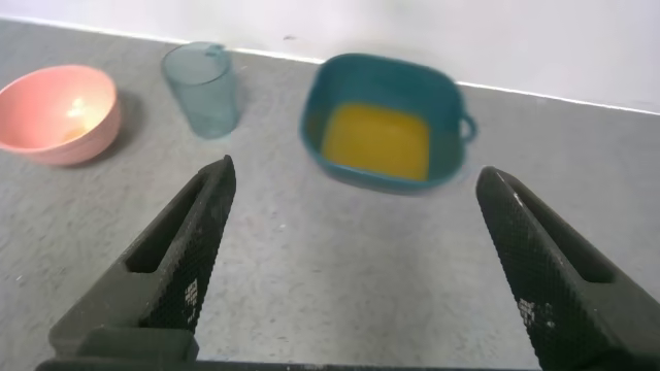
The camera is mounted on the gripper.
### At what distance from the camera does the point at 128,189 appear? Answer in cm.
roughly 44.5 cm

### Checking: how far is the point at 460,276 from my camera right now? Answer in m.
roughly 0.408 m

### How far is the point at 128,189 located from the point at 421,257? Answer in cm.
roughly 39.4 cm

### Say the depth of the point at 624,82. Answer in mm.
roughly 545 mm

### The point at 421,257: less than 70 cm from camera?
yes

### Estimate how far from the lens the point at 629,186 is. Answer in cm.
roughly 49.6 cm

